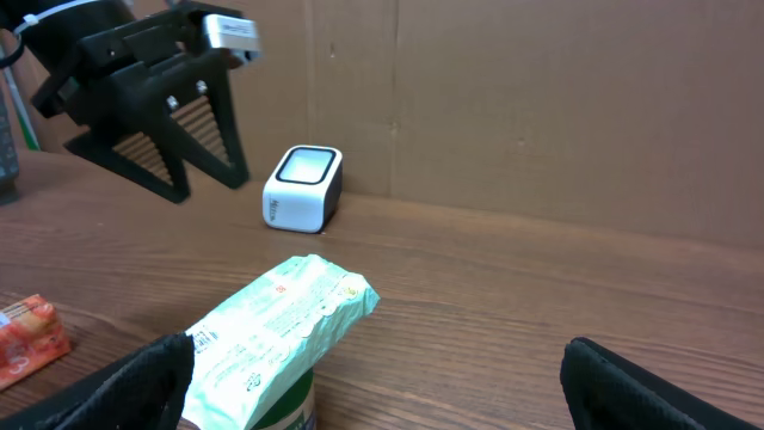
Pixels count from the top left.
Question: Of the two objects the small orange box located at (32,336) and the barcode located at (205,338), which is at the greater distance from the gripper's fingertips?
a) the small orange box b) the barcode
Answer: a

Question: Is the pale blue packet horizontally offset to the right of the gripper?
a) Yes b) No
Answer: b

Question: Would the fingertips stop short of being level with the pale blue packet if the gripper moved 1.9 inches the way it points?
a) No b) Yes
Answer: b

